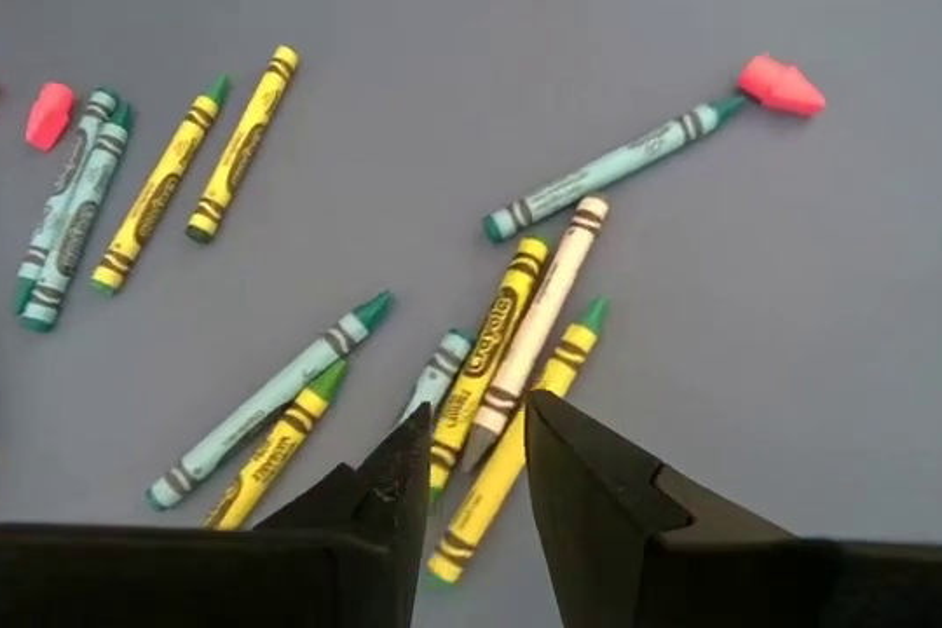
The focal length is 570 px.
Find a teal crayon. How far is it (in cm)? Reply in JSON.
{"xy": [618, 164], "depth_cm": 17.4}
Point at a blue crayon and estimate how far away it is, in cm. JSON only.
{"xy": [102, 102], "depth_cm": 21.2}
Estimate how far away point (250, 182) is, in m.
0.198
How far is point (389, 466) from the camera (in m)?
0.072
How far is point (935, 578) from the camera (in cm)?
3.4
